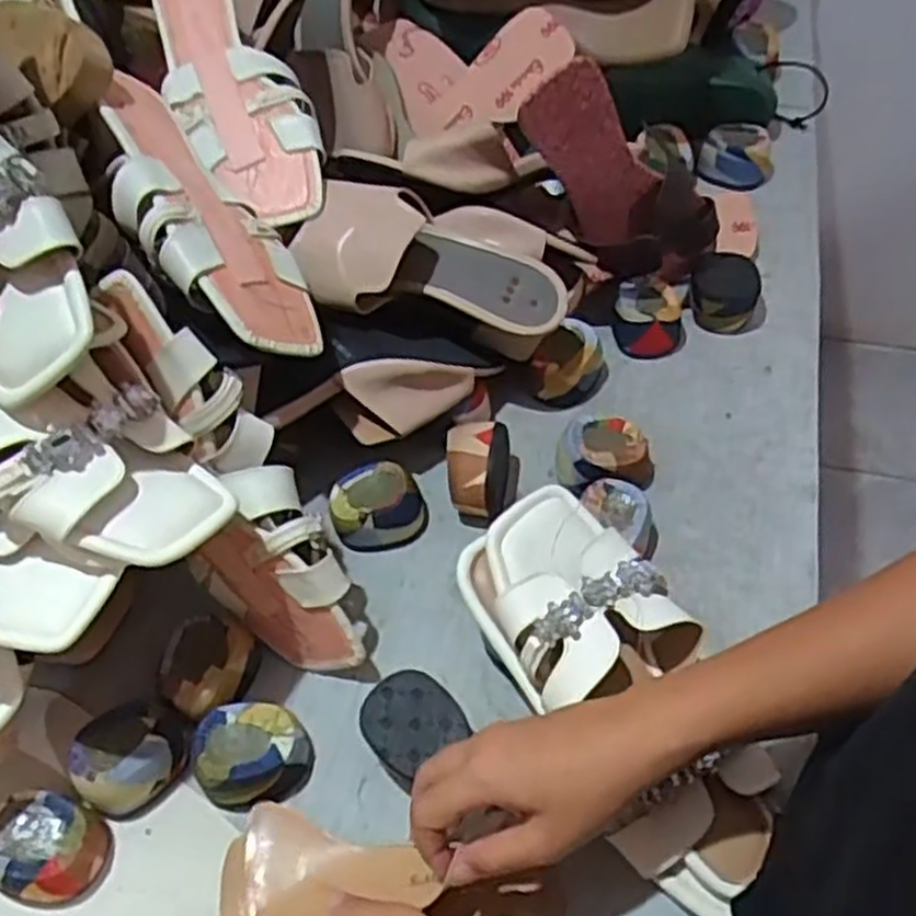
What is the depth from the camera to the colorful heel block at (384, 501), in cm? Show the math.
Edges: (327, 506), (427, 506)
Actual span parallel to the image plane ≈ 6.7 cm
Span in pixels = 427 − 327 = 100 px
Focal length ≈ 860 px
Depth = focal length × actual span / span in pixels = 860 × 6.7 / 100 = 57.6 cm
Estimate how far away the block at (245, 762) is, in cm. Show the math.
Edges: (190, 755), (314, 755)
Actual span parallel to the image plane ≈ 7.0 cm
Span in pixels = 314 − 190 = 124 px
Depth = focal length × actual span / span in pixels = 860 × 7.0 / 124 = 48.5 cm
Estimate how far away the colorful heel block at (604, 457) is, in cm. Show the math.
Edges: (555, 465), (653, 465)
Actual span parallel to the image plane ≈ 6.7 cm
Span in pixels = 653 − 555 = 98 px
Depth = focal length × actual span / span in pixels = 860 × 6.7 / 98 = 58.8 cm
